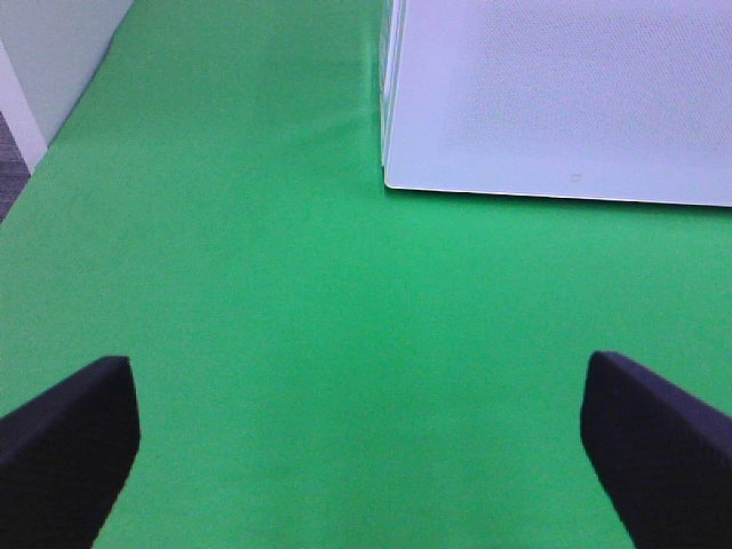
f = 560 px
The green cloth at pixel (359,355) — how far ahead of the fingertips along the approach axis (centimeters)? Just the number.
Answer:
26.0
